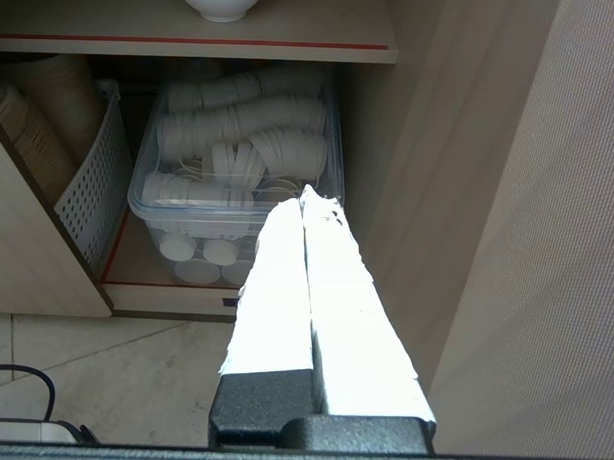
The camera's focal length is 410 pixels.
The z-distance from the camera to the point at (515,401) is 24 cm.
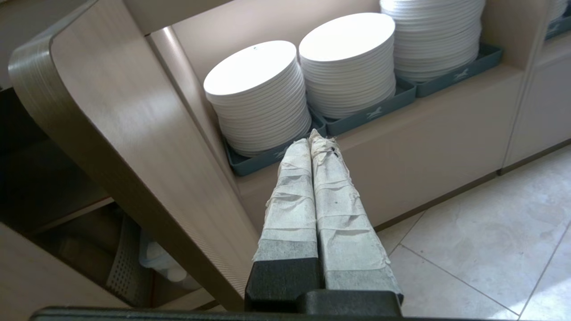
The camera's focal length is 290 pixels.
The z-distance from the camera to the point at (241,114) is 67 cm.
